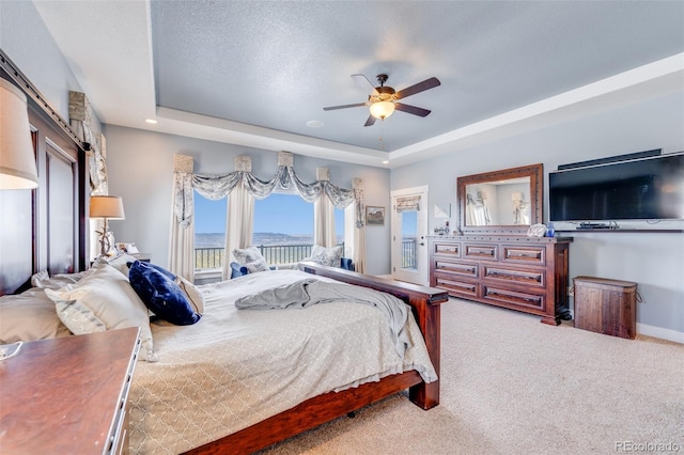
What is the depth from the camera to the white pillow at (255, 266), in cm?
448.4
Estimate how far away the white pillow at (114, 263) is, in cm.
216.8
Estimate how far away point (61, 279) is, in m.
1.604
